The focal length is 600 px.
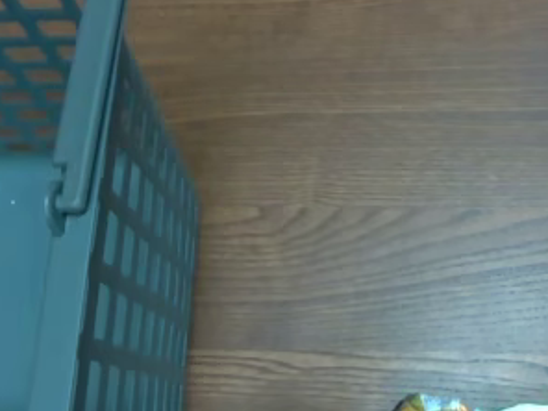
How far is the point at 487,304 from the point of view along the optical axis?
462 millimetres

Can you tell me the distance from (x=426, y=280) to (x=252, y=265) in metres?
0.14

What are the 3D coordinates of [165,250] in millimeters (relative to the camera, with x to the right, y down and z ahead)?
(-69, 30, 398)

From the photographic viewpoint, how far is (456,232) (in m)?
0.49

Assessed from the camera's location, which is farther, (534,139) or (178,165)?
(534,139)

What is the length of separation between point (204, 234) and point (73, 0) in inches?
8.94

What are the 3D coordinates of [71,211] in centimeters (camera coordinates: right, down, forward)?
(-7.6, 0.3, 23.9)

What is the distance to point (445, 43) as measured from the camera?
54.9cm

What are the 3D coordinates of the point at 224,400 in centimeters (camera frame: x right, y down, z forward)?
(-3.8, 15.5, 47.5)

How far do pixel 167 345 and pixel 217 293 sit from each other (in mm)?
105

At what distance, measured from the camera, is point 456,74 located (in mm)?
536

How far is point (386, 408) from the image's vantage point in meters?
0.45

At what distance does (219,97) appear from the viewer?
1.872ft

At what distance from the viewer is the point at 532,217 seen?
0.48 m

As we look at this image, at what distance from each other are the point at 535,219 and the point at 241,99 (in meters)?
0.28

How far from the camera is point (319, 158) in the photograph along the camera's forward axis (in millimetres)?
532

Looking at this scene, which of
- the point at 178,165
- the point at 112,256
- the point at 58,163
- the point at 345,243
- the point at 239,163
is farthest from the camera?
the point at 239,163

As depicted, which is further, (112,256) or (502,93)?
(502,93)

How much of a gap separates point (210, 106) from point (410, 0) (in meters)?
0.21

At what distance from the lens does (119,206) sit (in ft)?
1.02

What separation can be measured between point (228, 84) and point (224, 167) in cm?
8.4

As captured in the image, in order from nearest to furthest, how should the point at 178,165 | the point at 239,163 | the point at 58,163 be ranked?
the point at 58,163 → the point at 178,165 → the point at 239,163
